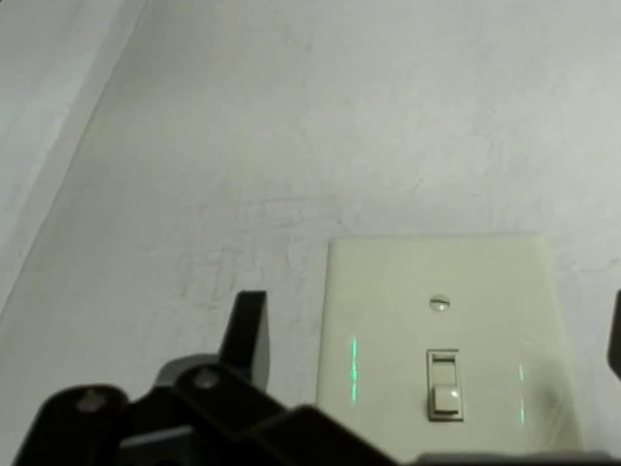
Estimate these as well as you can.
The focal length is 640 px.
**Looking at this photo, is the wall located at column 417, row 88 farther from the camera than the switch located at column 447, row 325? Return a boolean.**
true

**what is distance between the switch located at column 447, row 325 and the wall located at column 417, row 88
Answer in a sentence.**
The vector from the switch located at column 447, row 325 to the wall located at column 417, row 88 has a length of 12.6 centimetres.

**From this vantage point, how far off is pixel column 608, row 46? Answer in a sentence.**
The camera is separated from pixel column 608, row 46 by 29.3 centimetres.

